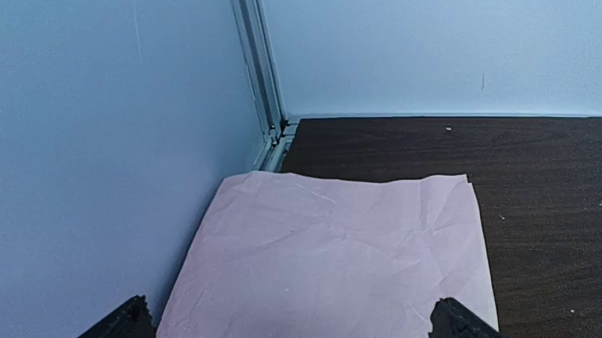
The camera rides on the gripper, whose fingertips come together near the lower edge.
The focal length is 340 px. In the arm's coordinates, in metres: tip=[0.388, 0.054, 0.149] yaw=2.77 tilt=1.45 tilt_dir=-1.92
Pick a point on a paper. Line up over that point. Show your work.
Paper: at (312, 277)
Spot straight below the gripper: below the image
Error right in the image ≈ -0.006 m
Error up in the image ≈ 0.115 m
Image right, in the arm's axes = (cos(yaw), sin(yaw)) = (cos(2.77), sin(2.77)) = (-0.932, 0.363)
Image up, in the arm's axes = (-sin(yaw), cos(yaw)) = (-0.363, -0.932)
Move = error right * image right + error up * image up = -0.006 * (-0.932, 0.363) + 0.115 * (-0.363, -0.932) = (-0.036, -0.109) m
Target = tip + move = (0.388, 0.054) + (-0.036, -0.109) = (0.352, -0.055) m
Distance to move = sqrt((-0.036)^2 + (-0.109)^2) = 0.115 m
Lined up to begin with (within 0.02 m)? 0.115 >= 0.02, so no
